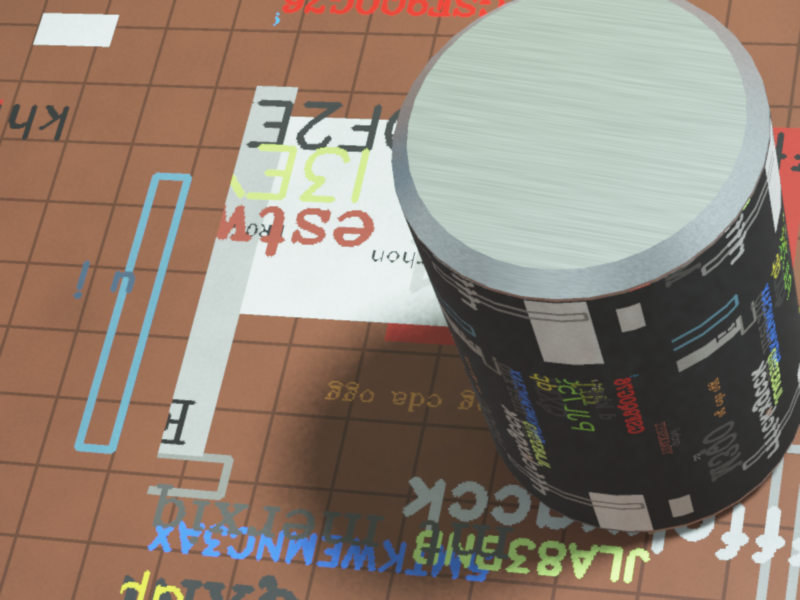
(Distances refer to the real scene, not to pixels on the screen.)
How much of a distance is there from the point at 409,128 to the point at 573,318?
51 mm

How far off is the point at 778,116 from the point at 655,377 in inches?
5.26

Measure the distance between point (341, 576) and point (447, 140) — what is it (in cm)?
12.6

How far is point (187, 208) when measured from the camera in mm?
599

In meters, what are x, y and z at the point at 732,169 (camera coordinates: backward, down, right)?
(-0.437, -0.024, 0.062)

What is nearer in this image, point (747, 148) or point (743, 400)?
point (747, 148)

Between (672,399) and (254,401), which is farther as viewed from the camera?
(254,401)

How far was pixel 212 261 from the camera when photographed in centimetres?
58.8

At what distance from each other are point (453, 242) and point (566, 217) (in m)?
0.022

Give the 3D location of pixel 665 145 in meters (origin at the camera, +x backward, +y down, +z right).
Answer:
(-0.443, -0.029, 0.050)

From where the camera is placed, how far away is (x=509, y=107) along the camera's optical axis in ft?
1.495

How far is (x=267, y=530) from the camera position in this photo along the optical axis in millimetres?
546

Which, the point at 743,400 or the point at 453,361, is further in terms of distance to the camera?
the point at 453,361

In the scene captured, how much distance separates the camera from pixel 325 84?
24.00 inches

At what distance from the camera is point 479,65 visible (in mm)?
462

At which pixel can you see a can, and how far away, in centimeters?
(609, 253), 43.3 centimeters

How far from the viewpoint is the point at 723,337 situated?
0.462 metres

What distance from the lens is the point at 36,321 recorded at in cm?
59.1
